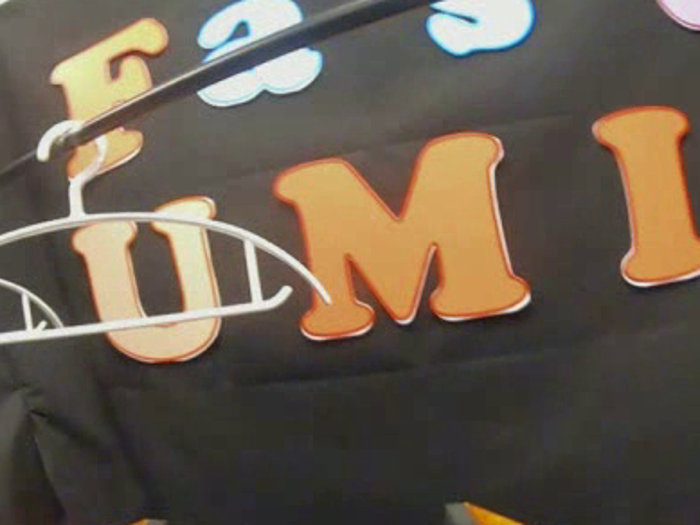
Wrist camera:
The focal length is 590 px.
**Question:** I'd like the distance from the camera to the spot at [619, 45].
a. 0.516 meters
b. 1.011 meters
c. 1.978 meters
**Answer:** a

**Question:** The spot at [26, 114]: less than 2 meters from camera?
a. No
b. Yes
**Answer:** b

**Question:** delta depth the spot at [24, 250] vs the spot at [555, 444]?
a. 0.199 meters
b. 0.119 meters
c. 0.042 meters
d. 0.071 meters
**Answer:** b

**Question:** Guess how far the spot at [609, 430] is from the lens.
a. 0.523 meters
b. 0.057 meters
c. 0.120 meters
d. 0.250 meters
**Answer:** a

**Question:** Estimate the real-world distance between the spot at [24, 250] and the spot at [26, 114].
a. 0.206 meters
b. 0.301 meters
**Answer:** a

